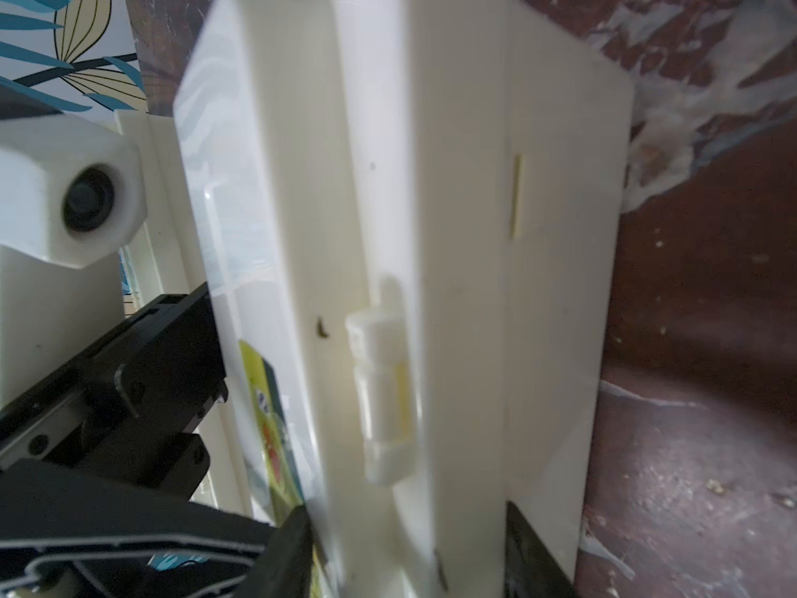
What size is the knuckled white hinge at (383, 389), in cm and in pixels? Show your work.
Real span ~ 3.3 cm
Endpoints: (373, 307), (395, 482)
Apparent span = sqrt((395 - 373)**2 + (482 - 307)**2) = 176 px
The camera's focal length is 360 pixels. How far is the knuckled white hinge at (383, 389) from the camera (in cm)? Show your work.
Depth = focal length * real span / apparent span = 360 * 3.3 / 176 = 6.8 cm
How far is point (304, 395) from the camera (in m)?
0.067
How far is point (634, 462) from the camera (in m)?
0.117
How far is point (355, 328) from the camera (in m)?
0.063
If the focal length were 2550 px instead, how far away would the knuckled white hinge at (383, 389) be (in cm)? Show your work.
Depth = focal length * real span / apparent span = 2550 * 3.3 / 176 = 47.8 cm
